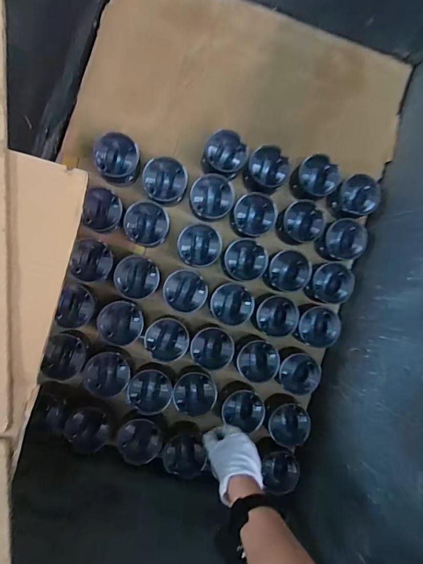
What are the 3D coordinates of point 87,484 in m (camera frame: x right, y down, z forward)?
(-0.238, 0.390, 0.701)

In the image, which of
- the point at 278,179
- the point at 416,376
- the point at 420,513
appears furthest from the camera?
the point at 278,179

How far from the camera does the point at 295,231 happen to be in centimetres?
79.4

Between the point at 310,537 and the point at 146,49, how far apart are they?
3.434ft

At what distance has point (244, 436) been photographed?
58.6 centimetres

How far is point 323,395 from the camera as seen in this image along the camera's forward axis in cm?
79.5

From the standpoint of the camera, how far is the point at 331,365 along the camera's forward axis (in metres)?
0.801

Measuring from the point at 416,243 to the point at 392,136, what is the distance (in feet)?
1.104

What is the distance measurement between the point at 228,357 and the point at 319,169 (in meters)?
0.451

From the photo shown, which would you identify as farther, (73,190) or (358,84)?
(358,84)

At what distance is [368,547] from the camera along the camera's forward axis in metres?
0.539

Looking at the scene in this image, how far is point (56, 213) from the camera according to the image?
0.332m

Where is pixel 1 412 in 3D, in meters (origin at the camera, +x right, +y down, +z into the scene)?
(-0.185, 0.115, 0.320)

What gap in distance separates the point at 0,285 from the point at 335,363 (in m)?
0.674

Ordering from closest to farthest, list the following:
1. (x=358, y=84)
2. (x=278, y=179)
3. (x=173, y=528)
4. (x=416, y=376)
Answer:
(x=416, y=376)
(x=173, y=528)
(x=278, y=179)
(x=358, y=84)

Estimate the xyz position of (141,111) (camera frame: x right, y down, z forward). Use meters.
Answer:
(-0.157, -0.381, 0.816)

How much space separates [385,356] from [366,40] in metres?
0.709

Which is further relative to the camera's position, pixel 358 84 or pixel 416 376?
pixel 358 84

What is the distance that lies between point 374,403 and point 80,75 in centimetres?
88.4

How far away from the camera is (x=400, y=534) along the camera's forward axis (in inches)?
19.44

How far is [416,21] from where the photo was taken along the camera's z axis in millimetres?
736

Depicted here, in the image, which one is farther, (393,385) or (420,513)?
(393,385)

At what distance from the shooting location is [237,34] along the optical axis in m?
0.818
